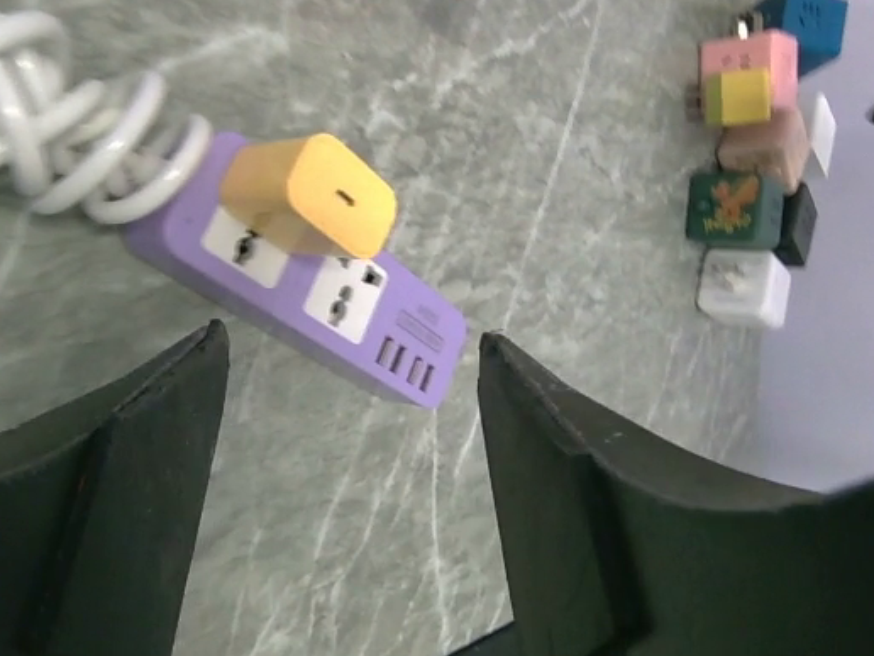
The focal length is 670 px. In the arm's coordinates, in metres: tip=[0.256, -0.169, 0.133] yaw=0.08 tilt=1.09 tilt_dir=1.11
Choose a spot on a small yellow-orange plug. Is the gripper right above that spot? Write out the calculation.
Small yellow-orange plug: at (310, 194)
Going straight down, the gripper lands at: (124, 307)
Error right in the image: about 0.025 m
Error up in the image: about 0.038 m
Image right, in the arm's axes = (cos(yaw), sin(yaw)) = (cos(0.08), sin(0.08)) = (0.997, 0.080)
Image up, in the arm's axes = (-sin(yaw), cos(yaw)) = (-0.080, 0.997)
Move = error right * image right + error up * image up = 0.025 * (0.997, 0.080) + 0.038 * (-0.080, 0.997) = (0.022, 0.040) m
New position = tip + move = (0.256, -0.169) + (0.022, 0.040) = (0.278, -0.129) m
Length of the move = sqrt(0.022^2 + 0.040^2) = 0.046 m
Lined up (within 0.02 m)? 0.046 >= 0.02, so no
